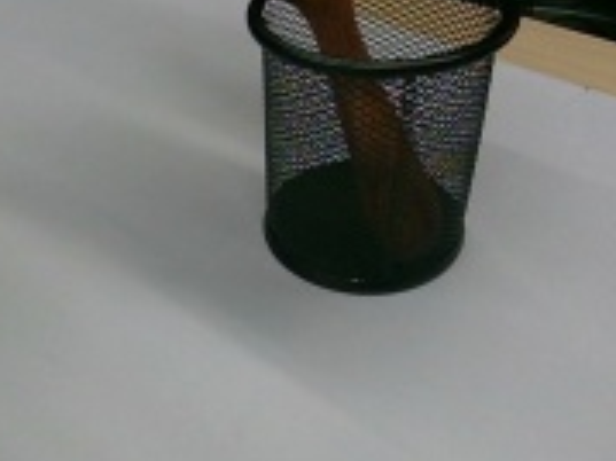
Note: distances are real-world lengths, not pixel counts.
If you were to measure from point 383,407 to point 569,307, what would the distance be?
8.7 centimetres

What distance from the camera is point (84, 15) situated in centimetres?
48.7

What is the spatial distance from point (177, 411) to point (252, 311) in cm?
5.4

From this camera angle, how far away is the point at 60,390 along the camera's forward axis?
254mm

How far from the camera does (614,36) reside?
1.784m

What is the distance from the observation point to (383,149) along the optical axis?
0.257 meters

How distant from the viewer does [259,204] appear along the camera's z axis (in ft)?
1.112

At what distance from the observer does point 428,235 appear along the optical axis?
0.291 m

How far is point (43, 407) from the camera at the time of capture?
0.248m

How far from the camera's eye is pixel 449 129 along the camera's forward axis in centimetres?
26.1

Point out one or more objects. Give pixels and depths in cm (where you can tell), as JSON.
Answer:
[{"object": "mesh cup", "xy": [369, 129]}, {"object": "brush handle", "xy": [335, 18], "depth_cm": 27.7}]

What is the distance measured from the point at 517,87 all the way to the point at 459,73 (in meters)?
0.186

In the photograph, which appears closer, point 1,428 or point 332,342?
point 1,428

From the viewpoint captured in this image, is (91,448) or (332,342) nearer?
(91,448)

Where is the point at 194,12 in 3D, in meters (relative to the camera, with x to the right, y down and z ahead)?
(-0.075, -0.141, 0.492)

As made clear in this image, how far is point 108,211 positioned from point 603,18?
1.696 m

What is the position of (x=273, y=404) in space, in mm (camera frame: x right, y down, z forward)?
(-12, 60, 254)

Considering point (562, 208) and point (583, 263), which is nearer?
point (583, 263)
